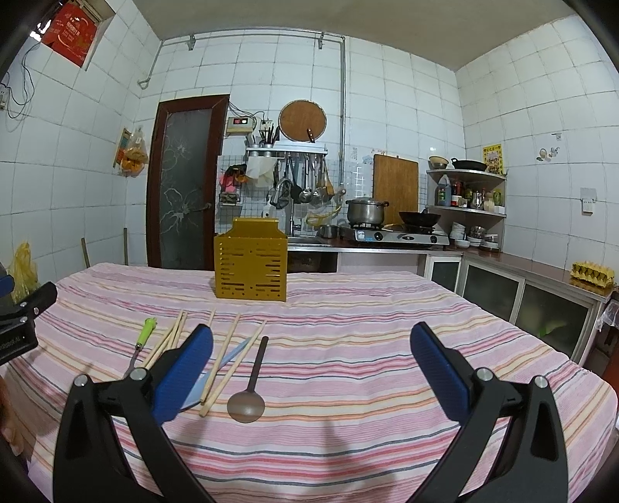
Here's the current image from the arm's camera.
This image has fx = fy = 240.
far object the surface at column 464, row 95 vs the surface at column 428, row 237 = surface at column 464, row 95
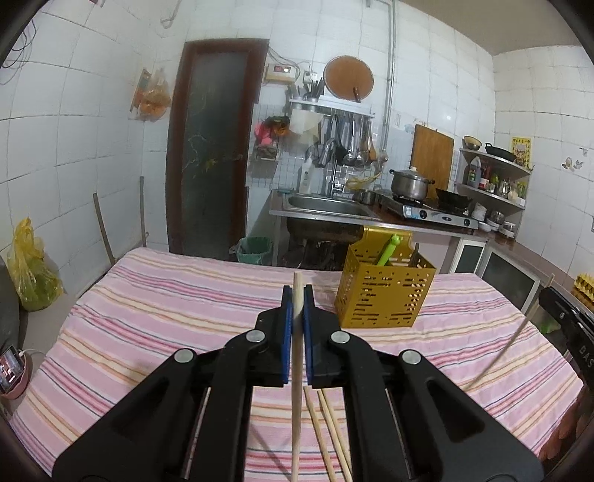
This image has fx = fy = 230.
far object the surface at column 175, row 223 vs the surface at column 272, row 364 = surface at column 175, row 223
